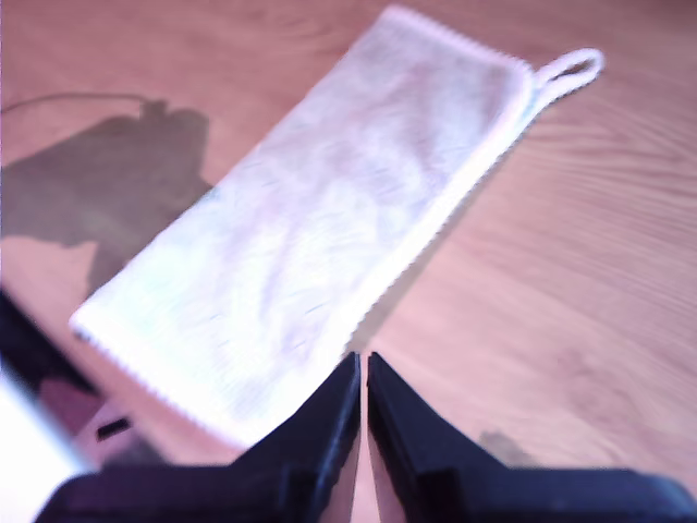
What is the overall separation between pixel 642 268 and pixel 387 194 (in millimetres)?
137

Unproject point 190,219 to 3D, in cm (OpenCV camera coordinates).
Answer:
(-10.1, -2.7, 30.0)

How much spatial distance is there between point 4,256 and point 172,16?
247 millimetres

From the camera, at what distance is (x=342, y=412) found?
0.10 m

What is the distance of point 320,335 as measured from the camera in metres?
0.24

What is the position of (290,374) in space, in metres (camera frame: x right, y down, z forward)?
(-0.032, 0.053, 0.238)

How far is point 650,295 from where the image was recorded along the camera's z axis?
23.6 centimetres

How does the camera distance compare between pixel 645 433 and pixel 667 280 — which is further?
pixel 667 280

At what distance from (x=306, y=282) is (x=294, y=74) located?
18.2 centimetres

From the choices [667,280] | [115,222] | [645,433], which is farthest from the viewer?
[115,222]

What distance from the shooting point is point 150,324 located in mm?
276

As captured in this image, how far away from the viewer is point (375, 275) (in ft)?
0.84

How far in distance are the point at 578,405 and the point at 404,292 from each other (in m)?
0.10

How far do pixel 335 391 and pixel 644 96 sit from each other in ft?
0.95

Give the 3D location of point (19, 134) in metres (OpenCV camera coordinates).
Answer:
(-0.264, -0.102, 0.388)

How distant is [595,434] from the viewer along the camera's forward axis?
21.1cm

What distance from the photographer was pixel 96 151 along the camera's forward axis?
0.36 meters

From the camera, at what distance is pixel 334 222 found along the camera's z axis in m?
0.28

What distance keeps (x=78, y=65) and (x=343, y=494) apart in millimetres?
451

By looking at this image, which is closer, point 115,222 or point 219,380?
point 219,380

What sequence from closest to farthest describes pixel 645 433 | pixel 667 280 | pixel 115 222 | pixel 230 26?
pixel 645 433 < pixel 667 280 < pixel 115 222 < pixel 230 26

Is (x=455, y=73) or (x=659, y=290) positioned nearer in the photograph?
(x=659, y=290)

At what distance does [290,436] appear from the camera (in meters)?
0.09
